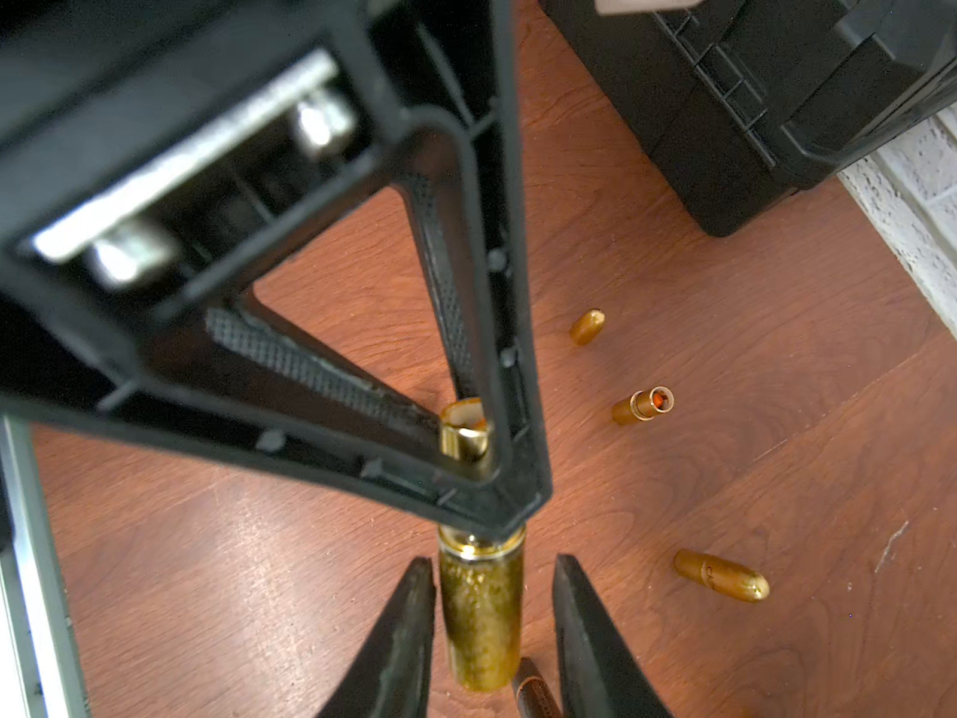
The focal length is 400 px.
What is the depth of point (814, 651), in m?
0.288
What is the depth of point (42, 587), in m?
0.243
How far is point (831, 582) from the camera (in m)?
0.302
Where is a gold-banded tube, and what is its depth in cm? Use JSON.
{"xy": [727, 577], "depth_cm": 24.0}
